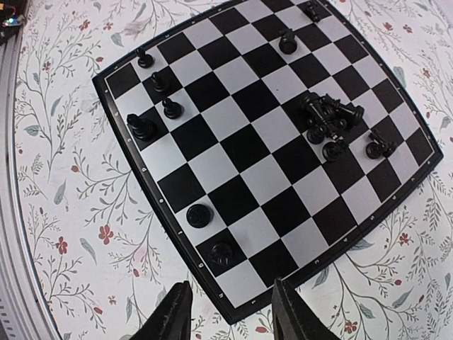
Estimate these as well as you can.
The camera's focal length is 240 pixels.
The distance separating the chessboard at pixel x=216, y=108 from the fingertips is 15.6 cm.
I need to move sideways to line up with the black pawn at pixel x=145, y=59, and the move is 8.1 cm to the left.
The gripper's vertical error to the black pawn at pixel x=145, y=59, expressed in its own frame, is 9.3 cm up.
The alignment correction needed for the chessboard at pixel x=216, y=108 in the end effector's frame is 1.1 cm to the left and 4.7 cm up.
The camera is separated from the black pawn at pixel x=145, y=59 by 21.1 cm.
